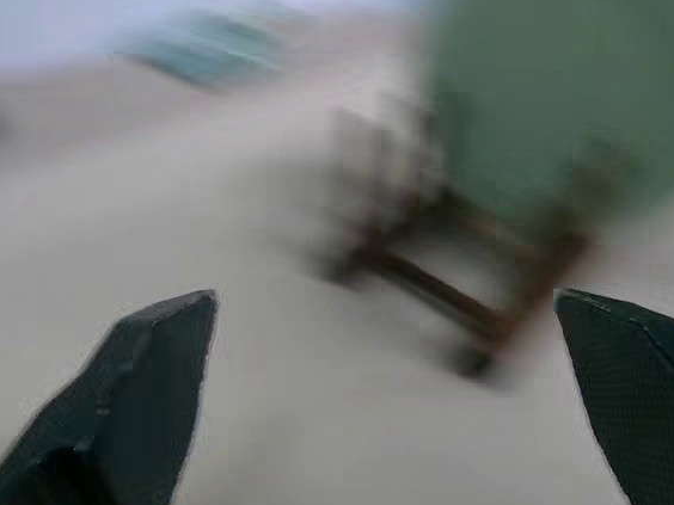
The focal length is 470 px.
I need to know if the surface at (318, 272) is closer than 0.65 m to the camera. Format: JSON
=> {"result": true}
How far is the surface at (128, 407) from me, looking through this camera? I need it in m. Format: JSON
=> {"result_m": 0.063}
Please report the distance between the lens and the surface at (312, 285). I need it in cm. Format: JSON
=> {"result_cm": 27.6}
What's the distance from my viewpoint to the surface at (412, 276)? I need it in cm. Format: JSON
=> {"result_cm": 27.8}
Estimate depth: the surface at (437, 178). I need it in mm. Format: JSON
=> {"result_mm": 322}
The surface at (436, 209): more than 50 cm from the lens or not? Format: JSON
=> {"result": false}
